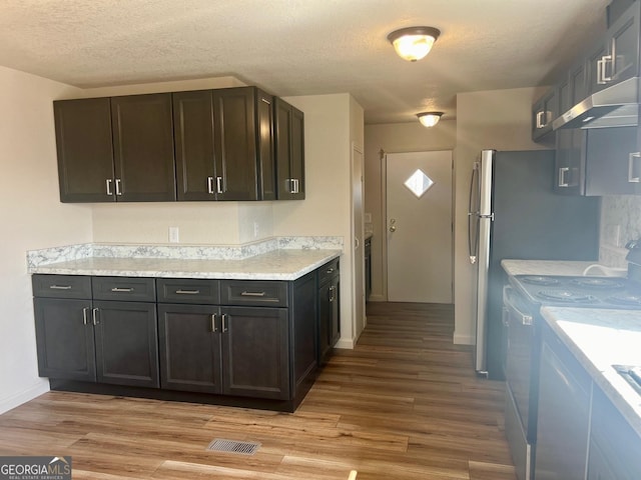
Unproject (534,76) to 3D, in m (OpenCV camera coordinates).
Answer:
(1.65, -1.26, 3.60)

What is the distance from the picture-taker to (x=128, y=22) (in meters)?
2.43

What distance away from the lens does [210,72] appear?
11.0ft

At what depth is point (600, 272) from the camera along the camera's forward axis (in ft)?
9.05

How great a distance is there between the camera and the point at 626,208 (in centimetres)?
276

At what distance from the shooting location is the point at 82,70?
327 centimetres

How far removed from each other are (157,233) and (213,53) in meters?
1.49

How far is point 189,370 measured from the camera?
3.11 meters

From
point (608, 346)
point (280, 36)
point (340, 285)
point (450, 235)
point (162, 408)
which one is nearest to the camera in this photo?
point (608, 346)

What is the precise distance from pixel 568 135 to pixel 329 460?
7.79 feet

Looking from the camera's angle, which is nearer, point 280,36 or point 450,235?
point 280,36

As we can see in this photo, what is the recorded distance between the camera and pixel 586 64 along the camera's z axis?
2.39 meters

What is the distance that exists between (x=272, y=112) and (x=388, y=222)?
117 inches

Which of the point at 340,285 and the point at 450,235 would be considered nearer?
the point at 340,285

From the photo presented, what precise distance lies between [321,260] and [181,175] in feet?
3.89

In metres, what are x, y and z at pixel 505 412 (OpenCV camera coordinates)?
(1.08, 1.01, 2.73)

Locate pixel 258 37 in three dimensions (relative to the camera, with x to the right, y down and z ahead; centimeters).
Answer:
(-35, -116, 267)

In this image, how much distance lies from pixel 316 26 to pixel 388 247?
3936 mm

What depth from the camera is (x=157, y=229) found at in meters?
3.70

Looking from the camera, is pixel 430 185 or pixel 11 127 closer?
pixel 11 127

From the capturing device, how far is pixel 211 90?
127 inches

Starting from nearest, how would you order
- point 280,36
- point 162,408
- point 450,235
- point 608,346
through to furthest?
point 608,346, point 280,36, point 162,408, point 450,235

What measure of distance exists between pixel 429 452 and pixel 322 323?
131 cm
